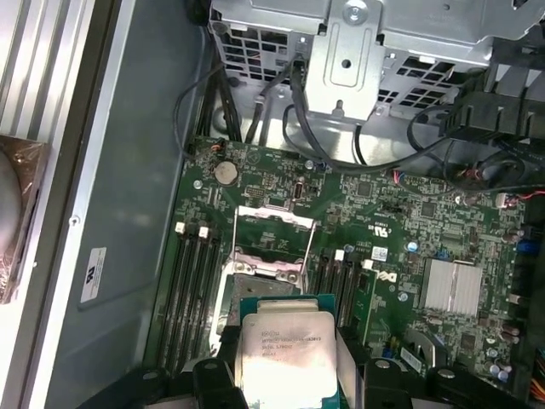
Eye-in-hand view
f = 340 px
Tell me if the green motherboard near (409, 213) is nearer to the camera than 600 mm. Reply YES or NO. YES.
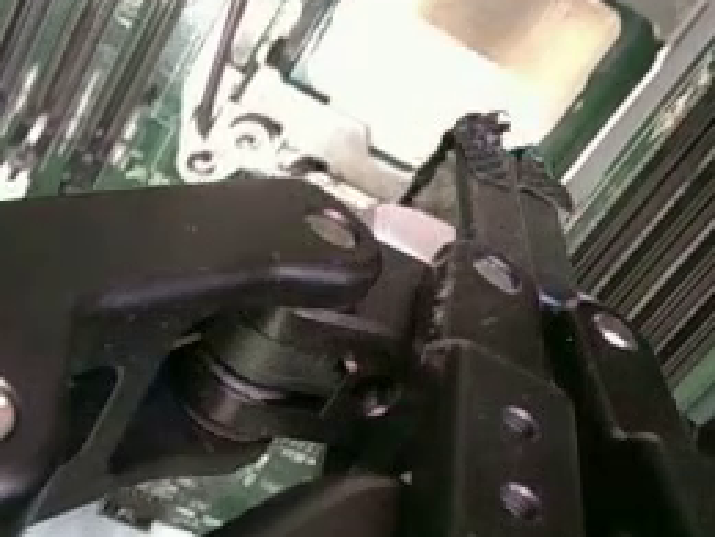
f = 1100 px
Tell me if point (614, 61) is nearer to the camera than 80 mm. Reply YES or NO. NO.
